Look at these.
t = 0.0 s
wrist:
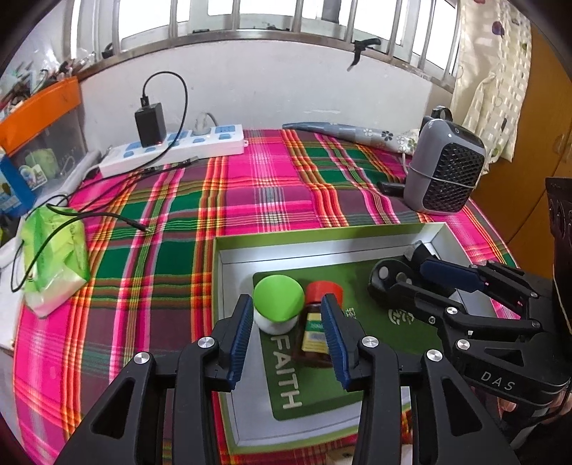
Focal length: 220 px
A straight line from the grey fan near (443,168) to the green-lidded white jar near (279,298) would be 23.3 centimeters long.
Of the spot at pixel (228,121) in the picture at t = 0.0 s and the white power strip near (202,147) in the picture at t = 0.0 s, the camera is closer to the white power strip near (202,147) in the picture at t = 0.0 s.
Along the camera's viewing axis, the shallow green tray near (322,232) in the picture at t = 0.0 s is 17.5 centimeters out.
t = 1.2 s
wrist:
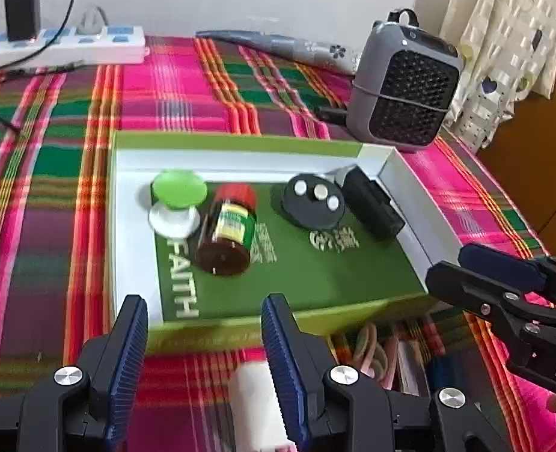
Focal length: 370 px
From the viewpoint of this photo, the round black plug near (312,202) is 26.2 centimeters away.
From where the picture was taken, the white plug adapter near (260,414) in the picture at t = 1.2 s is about 14.1 centimeters away.
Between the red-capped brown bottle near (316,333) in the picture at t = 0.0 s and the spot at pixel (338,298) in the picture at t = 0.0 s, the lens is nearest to the red-capped brown bottle near (316,333) in the picture at t = 0.0 s.
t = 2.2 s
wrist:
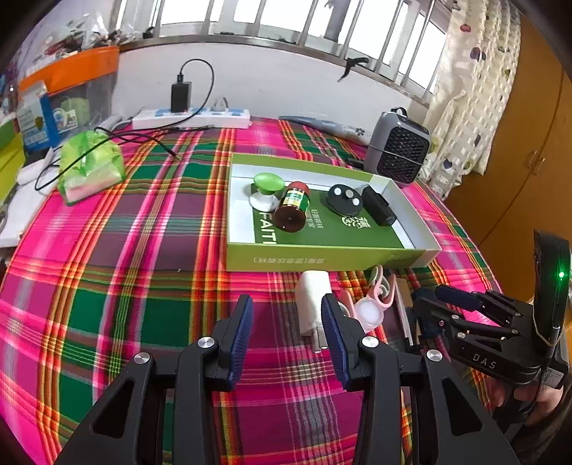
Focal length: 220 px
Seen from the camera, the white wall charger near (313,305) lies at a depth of 14.2 centimeters.
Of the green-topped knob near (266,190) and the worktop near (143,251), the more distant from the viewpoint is the green-topped knob.
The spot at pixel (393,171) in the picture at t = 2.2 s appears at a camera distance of 34.1 centimeters.
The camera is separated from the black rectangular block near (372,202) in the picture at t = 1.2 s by 27.9 centimeters.
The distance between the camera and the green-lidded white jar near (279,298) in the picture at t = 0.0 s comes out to 13.5 centimeters.
